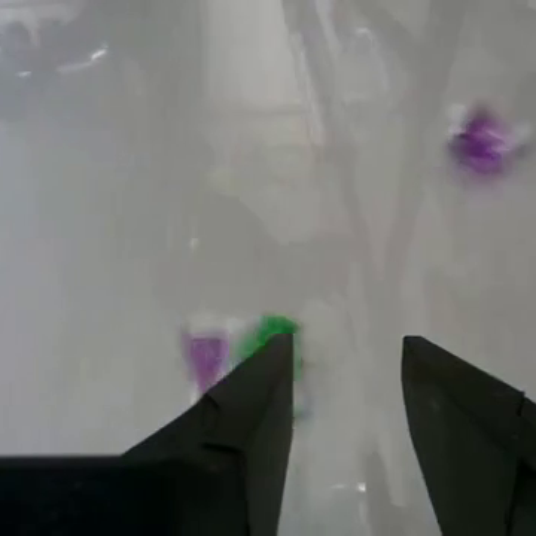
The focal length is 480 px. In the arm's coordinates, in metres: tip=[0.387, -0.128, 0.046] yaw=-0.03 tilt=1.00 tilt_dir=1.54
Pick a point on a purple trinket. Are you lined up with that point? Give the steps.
Purple trinket: at (477, 142)
Where the gripper would land if it went straight down: (339, 428)
Gap right in the image ≈ 0.066 m
Gap up in the image ≈ 0.125 m
Image right, in the arm's axes = (cos(yaw), sin(yaw)) = (cos(-0.03), sin(-0.03)) = (1.000, -0.030)
Image up, in the arm's axes = (-sin(yaw), cos(yaw)) = (0.030, 1.000)
Move = gap right × image right + gap up × image up = 0.066 × (1.000, -0.030) + 0.125 × (0.030, 1.000) = (0.070, 0.123) m
Target = tip + move = (0.387, -0.128) + (0.070, 0.123) = (0.457, -0.005) m
Distance to move = √(0.070² + 0.123²) = 0.142 m
Lined up (within 0.02 m)? 0.142 ≥ 0.02, so no
